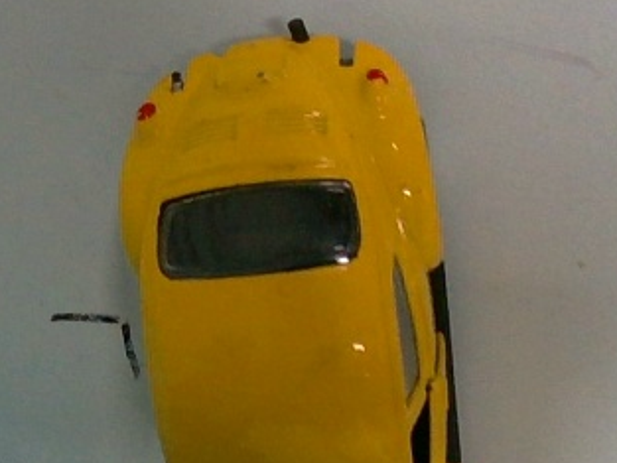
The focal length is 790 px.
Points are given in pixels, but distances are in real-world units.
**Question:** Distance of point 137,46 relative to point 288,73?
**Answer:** roughly 3.2 centimetres

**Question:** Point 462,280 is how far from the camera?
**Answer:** roughly 12.5 centimetres

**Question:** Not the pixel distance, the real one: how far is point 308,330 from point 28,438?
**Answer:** roughly 8.4 centimetres

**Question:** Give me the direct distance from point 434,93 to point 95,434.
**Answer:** roughly 8.8 centimetres

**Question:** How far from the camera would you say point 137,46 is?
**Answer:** roughly 12.0 centimetres

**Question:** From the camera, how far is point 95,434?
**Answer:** roughly 14.6 centimetres

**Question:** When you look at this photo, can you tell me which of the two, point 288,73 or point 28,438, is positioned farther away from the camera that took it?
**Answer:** point 28,438

